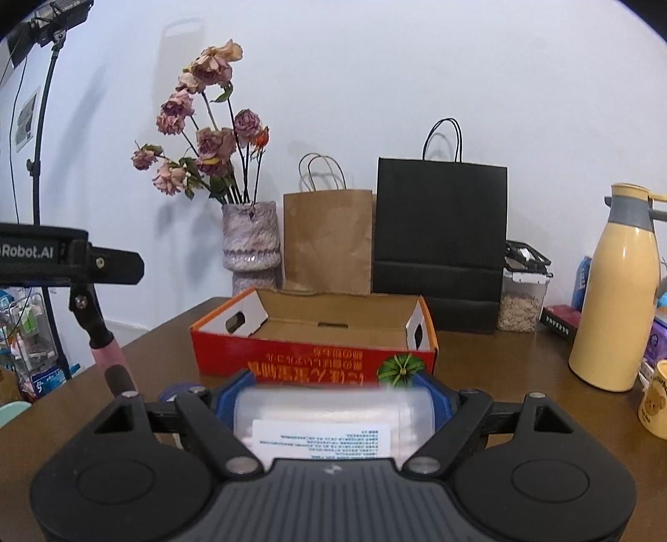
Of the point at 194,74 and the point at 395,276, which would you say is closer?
the point at 194,74

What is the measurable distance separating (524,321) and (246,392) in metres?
0.604

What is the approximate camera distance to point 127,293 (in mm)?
916

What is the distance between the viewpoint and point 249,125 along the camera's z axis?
1.548 ft

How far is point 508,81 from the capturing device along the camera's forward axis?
483 millimetres

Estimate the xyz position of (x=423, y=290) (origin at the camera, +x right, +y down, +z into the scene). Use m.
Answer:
(0.166, -0.021, 0.567)

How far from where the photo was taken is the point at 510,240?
1.972 feet

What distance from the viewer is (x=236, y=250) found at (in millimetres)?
619

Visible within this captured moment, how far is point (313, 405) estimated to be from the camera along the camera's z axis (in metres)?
0.100

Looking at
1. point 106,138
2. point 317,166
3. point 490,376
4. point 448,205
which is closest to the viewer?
point 490,376

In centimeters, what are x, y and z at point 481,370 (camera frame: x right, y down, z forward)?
(22.0, 10.4, 42.1)

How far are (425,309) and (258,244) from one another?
0.360m

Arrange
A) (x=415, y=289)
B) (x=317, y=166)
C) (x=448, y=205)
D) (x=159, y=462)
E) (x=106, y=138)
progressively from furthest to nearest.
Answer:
(x=106, y=138)
(x=317, y=166)
(x=415, y=289)
(x=448, y=205)
(x=159, y=462)

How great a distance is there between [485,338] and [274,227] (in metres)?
0.486

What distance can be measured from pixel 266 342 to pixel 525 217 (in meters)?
0.597

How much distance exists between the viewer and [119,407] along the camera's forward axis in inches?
2.81

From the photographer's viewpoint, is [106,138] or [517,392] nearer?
[517,392]

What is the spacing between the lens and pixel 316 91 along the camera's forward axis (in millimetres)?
597

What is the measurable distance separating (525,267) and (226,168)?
0.607 meters

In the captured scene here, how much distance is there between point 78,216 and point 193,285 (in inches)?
27.01

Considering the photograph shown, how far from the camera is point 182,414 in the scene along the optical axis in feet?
0.246

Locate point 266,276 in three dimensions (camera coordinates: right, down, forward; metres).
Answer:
(-0.151, -0.055, 0.665)
